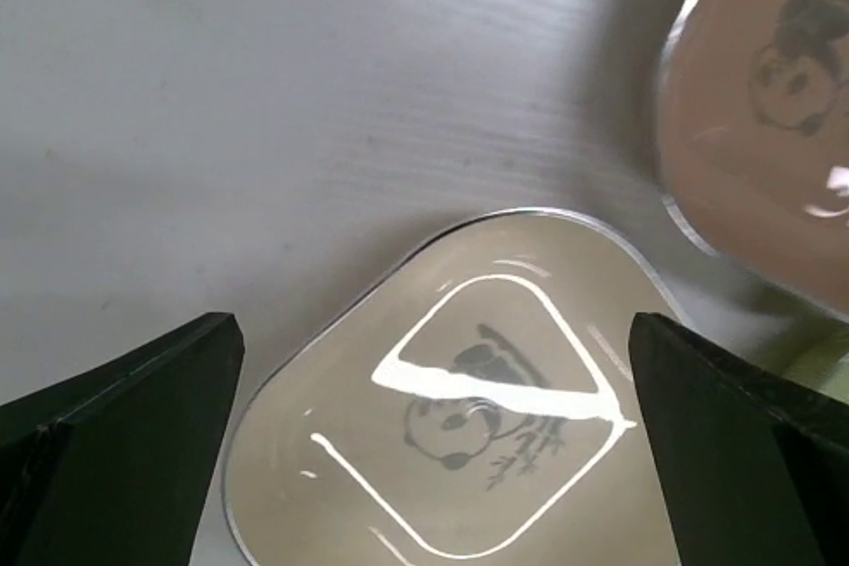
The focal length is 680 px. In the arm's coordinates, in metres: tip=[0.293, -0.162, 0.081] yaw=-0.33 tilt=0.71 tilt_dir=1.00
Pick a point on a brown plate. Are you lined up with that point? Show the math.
Brown plate: at (830, 109)
Going straight down, the gripper lands at: (399, 265)
Error right in the picture ≈ 0.148 m
Error up in the picture ≈ 0.047 m
Picture right, in the arm's axes = (cos(yaw), sin(yaw)) = (cos(-0.33), sin(-0.33)) = (0.946, -0.324)
Picture up, in the arm's axes = (-sin(yaw), cos(yaw)) = (0.324, 0.946)
Move = error right × picture right + error up × picture up = 0.148 × (0.946, -0.324) + 0.047 × (0.324, 0.946) = (0.155, -0.003) m
Goal = tip + move = (0.293, -0.162) + (0.155, -0.003) = (0.448, -0.165) m
Length of the move = √(0.155² + (-0.003)²) = 0.155 m
Lined up (within 0.02 m)? 0.155 ≥ 0.02, so no
